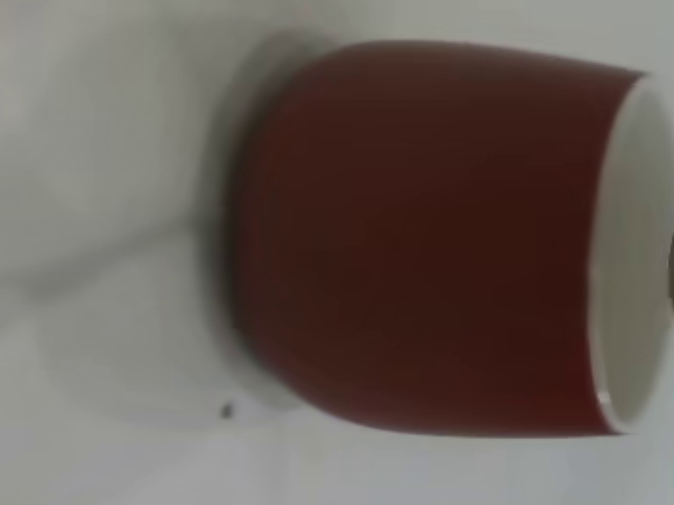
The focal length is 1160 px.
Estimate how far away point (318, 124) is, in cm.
25.4
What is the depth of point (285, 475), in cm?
29.9
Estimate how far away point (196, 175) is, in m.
0.26
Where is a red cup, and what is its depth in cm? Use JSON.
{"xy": [452, 223], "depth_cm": 23.9}
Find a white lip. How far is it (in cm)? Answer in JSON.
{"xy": [629, 321], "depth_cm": 27.3}
